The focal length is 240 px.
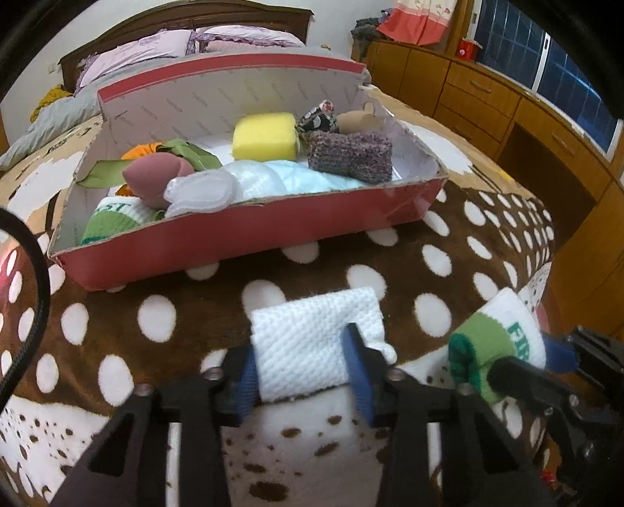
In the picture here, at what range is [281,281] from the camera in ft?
0.46

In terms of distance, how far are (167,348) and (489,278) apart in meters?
0.24

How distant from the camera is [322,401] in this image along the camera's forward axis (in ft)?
0.33

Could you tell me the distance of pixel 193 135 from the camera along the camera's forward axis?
0.21m

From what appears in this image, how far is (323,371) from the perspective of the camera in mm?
104

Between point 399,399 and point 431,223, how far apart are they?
17.0cm

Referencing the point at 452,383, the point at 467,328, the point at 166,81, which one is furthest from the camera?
the point at 166,81

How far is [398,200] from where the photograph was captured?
0.15 metres

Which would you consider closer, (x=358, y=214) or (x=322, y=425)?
(x=322, y=425)

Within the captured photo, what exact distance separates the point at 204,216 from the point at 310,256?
2.93 inches

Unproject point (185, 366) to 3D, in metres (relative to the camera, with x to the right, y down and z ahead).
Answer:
(-0.064, 0.057, 0.099)

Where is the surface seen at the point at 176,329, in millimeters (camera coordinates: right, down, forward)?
(-73, 41, 110)

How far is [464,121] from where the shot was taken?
3.392 ft

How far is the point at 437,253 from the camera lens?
17.2cm

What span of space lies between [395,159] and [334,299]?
16.5 centimetres

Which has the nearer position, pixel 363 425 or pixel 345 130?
pixel 363 425

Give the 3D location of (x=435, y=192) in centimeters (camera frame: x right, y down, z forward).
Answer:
(9.6, -4.8, 16.5)

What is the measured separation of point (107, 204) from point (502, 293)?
244mm

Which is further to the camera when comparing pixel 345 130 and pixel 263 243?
pixel 345 130

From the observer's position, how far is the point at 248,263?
5.71 inches

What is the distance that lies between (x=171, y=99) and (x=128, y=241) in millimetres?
164

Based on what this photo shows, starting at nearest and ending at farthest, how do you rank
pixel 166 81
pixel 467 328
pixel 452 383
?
pixel 467 328 → pixel 452 383 → pixel 166 81

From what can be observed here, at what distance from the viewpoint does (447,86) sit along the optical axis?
1.02 meters
